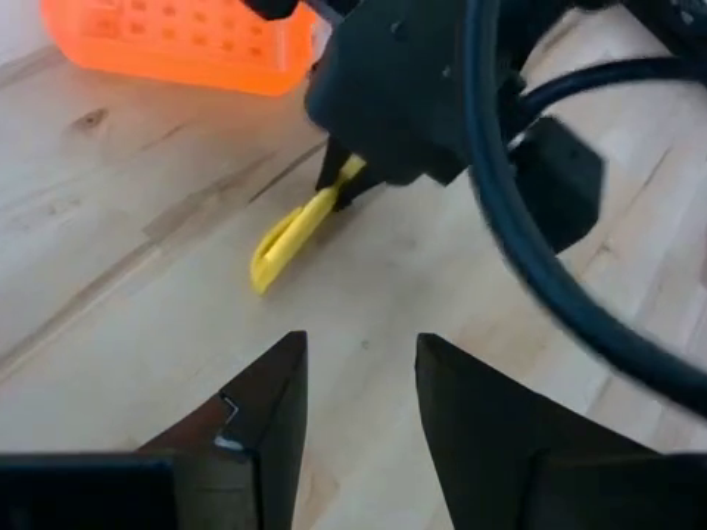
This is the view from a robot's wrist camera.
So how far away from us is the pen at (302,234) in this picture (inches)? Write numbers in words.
Ten inches.
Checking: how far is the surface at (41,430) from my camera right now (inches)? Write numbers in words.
Seven inches.
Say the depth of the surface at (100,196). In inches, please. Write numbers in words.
Nine inches.
